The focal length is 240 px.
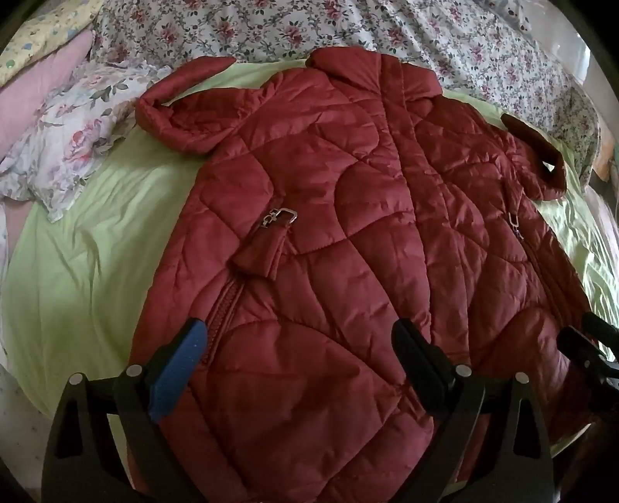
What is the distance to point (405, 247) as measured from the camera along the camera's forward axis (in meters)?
0.198

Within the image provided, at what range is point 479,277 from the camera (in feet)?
0.602

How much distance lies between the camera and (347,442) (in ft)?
0.403

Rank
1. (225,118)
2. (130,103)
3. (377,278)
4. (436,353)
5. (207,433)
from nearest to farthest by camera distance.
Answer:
(436,353), (207,433), (377,278), (225,118), (130,103)

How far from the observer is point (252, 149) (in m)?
0.254

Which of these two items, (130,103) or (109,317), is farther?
(130,103)

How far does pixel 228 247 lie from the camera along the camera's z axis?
19.9cm

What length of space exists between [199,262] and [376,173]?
0.197 m

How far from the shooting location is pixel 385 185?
23.1 centimetres

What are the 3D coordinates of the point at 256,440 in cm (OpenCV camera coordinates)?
(-2.7, 12.2, 11.9)

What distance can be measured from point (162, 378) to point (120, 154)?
0.426 m

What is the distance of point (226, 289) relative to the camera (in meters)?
0.185

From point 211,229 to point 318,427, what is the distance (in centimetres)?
17.9

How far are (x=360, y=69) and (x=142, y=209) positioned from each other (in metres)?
0.406

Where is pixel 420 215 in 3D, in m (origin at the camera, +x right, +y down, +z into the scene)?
(0.126, -0.038, 0.222)

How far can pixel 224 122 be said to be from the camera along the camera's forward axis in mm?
265

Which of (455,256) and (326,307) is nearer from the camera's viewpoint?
(326,307)
